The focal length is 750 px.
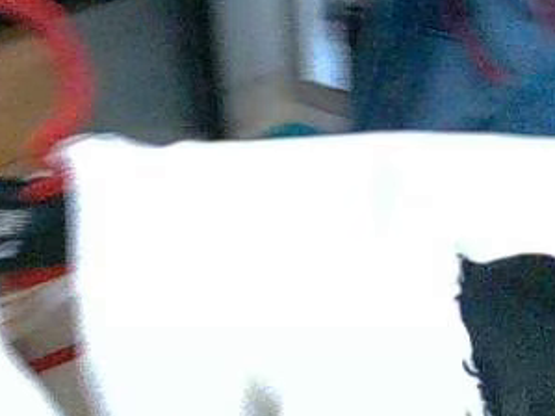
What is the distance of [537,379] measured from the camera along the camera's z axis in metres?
0.088

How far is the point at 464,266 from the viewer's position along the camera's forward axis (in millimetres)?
110

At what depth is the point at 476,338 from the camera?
3.97 inches

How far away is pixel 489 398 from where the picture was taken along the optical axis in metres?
0.099
